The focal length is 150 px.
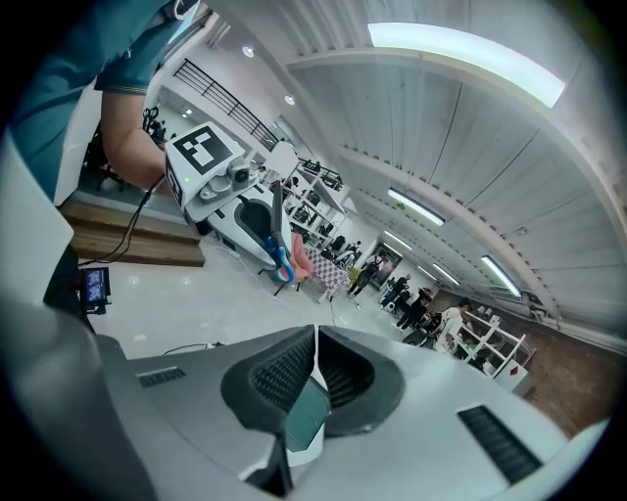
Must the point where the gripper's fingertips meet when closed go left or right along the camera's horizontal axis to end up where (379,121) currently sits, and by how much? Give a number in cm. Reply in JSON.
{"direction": "right", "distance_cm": 155.1}

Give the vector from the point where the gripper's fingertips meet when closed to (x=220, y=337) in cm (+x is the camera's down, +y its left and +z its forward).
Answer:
(124.5, 140.1, 169.5)

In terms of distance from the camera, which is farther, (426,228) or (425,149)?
(426,228)

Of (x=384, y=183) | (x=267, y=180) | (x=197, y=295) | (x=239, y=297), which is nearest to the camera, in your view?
(x=197, y=295)

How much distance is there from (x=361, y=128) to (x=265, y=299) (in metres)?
5.16

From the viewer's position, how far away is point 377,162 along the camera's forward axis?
4263 mm

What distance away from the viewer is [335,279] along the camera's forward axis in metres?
4.43

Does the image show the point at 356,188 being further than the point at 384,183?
Yes

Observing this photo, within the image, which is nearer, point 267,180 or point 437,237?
point 437,237

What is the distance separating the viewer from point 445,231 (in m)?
5.07

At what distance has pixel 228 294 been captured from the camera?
266.3cm

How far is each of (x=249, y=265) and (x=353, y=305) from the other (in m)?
4.49

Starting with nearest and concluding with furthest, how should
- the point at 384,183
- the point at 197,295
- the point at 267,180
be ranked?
the point at 197,295, the point at 384,183, the point at 267,180

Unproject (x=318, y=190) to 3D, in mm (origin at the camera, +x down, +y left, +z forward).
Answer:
(-2140, -123, 5070)

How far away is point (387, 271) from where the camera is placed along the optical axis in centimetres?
898.1

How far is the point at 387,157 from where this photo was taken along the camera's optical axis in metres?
3.85

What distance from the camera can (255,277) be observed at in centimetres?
373.4

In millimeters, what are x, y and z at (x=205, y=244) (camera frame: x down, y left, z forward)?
(-164, 2987, 3480)

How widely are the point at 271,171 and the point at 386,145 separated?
10.35 meters

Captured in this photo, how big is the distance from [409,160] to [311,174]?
2.83 metres

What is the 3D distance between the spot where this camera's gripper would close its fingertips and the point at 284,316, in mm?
3391

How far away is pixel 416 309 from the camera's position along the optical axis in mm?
6708

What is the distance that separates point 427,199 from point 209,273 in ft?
20.46

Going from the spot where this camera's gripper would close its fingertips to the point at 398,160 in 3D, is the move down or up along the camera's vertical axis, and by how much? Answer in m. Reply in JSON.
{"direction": "up", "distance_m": 2.705}

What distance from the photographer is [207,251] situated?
129.09 inches

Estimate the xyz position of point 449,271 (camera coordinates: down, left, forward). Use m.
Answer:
(1.358, -8.472, 7.465)

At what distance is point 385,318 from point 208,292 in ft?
26.03
